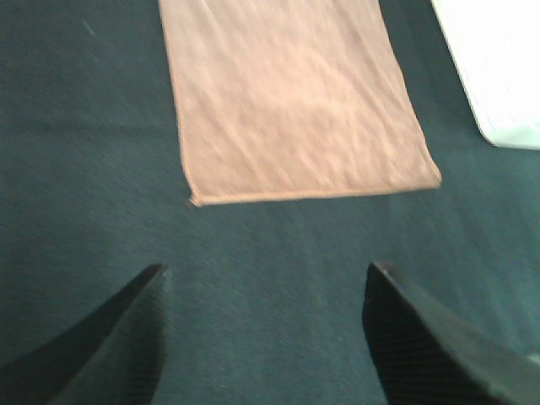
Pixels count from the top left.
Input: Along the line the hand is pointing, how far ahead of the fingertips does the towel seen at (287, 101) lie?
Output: 34.8 centimetres
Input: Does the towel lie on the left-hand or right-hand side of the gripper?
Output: Right
